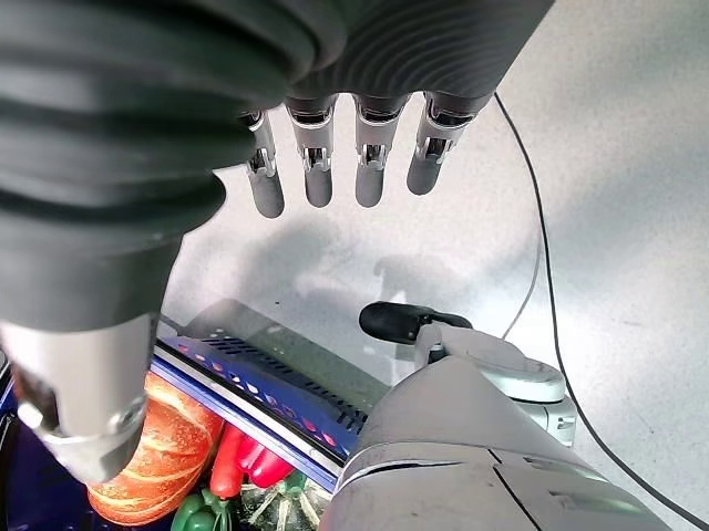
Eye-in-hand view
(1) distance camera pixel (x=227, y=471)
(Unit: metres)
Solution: 0.461 m.
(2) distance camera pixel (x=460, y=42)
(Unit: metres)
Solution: 0.076 m.
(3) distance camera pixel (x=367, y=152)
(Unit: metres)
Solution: 0.168 m.
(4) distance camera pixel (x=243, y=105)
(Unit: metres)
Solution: 0.054 m.
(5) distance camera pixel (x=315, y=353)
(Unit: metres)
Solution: 0.669 m.
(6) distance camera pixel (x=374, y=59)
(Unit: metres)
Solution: 0.077 m.
